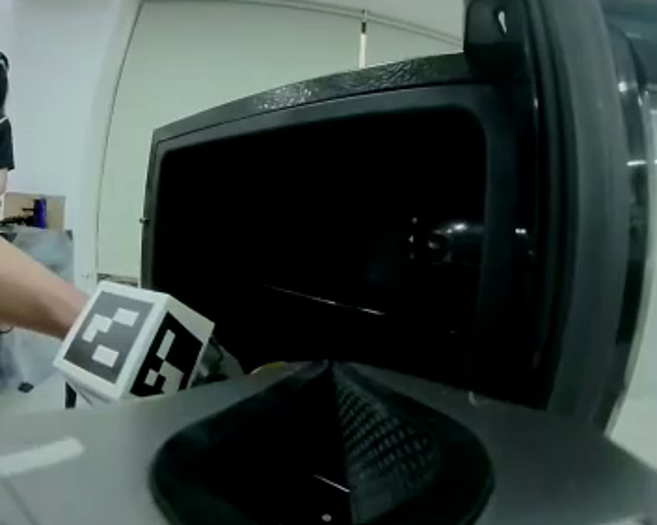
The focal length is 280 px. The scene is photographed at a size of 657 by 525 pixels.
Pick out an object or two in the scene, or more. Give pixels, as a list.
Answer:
- glass door (607,187)
- fridge (309,222)

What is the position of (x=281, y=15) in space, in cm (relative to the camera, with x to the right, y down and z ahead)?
(-35.2, -179.3, 158.1)

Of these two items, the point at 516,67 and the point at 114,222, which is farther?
the point at 114,222

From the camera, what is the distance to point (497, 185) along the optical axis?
0.358 feet

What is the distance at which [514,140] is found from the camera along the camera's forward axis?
0.10 metres

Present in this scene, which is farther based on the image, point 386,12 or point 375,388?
point 386,12

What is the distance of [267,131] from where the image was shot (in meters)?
0.18

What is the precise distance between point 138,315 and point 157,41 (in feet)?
7.61

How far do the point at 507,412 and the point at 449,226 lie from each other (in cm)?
11.5

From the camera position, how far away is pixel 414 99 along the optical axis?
5.01 inches

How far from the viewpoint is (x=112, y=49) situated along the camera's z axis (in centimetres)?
130.0

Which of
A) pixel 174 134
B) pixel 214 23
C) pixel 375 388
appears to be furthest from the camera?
pixel 214 23

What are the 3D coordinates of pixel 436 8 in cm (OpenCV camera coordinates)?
(84.7, -194.0, 156.6)

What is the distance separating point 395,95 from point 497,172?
0.07 metres

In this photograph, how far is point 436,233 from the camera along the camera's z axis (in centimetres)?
16.5

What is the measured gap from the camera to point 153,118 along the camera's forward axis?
1.54 meters

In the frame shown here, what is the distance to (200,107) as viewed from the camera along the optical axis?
1.59 metres

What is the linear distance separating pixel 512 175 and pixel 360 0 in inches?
95.22
